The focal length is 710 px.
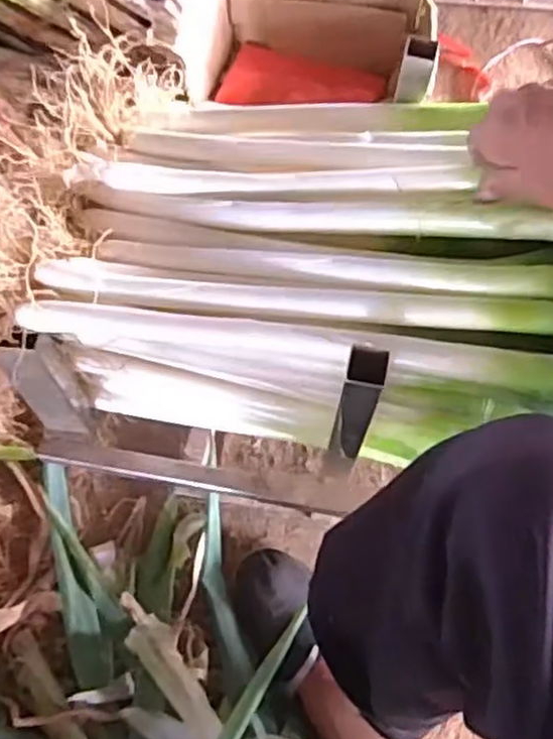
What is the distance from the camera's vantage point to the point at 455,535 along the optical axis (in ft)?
1.224

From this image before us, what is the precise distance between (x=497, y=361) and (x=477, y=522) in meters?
0.120

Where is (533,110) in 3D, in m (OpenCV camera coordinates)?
(0.145, -0.146, 0.380)

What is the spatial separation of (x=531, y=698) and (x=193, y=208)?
0.392 meters

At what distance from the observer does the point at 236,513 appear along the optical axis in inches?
34.56

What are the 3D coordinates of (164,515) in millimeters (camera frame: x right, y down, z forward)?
(-130, 172, 865)

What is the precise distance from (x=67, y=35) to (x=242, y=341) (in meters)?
0.915

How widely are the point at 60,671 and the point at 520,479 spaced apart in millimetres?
657

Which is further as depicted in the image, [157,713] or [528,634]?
[157,713]

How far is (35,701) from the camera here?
2.622 ft

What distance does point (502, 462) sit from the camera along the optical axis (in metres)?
0.362

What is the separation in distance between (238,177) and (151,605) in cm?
51.4

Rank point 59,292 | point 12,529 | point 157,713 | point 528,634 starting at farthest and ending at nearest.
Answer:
point 12,529
point 157,713
point 59,292
point 528,634

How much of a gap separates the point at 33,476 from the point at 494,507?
0.691 m

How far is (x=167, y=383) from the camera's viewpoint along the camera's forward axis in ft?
2.076

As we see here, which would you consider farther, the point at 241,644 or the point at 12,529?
the point at 12,529

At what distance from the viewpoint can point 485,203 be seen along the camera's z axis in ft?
1.543

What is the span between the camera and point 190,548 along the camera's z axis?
85.1cm

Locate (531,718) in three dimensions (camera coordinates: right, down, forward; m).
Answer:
(0.126, 0.170, 0.345)

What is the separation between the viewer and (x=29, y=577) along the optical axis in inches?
33.52

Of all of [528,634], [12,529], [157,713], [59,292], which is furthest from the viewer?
[12,529]

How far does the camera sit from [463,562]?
0.370 metres
